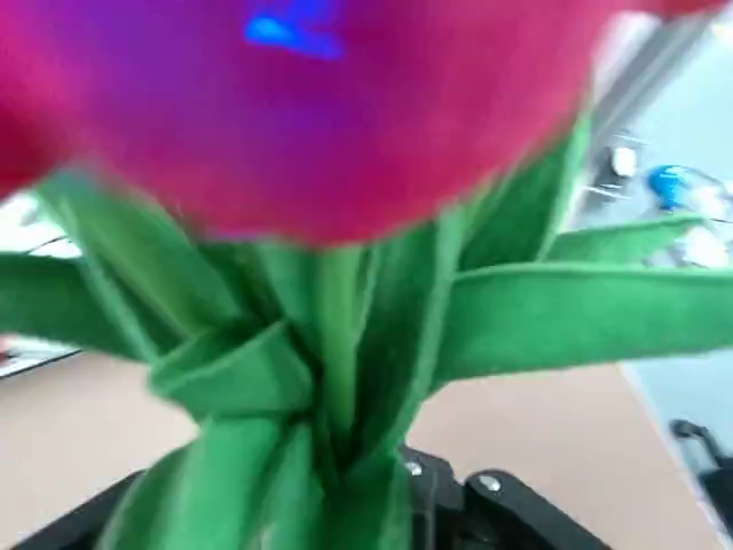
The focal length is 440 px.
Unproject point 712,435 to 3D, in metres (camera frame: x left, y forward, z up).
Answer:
(-1.074, 1.375, -0.489)

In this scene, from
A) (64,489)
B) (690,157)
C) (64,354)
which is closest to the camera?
(64,489)

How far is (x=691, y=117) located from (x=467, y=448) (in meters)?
1.67

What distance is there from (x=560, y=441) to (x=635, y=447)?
10.9cm

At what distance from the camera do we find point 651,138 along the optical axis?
160.6 cm

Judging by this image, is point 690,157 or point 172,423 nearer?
point 172,423

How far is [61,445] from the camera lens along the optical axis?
0.58 metres

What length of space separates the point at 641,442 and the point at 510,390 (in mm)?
200

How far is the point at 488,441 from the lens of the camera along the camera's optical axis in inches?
24.32

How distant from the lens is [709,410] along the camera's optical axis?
1407mm

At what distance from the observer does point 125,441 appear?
58.5cm

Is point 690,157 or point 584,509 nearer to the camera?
point 584,509

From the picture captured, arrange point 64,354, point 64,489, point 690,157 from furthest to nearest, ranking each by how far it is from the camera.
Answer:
point 690,157, point 64,354, point 64,489

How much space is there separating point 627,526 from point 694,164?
151.4 cm

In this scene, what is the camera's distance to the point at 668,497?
604 mm

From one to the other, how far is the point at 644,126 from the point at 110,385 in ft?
6.02

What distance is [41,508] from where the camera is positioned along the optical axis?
21.65 inches

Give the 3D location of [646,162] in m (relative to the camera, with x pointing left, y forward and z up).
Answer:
(-1.005, 1.596, 0.428)

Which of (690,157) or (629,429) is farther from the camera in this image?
(690,157)

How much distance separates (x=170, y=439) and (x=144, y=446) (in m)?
0.03

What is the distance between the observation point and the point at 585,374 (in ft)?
2.18

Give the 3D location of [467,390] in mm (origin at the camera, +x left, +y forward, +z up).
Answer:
(-142, 644, -161)

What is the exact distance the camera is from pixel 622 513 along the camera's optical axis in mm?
593
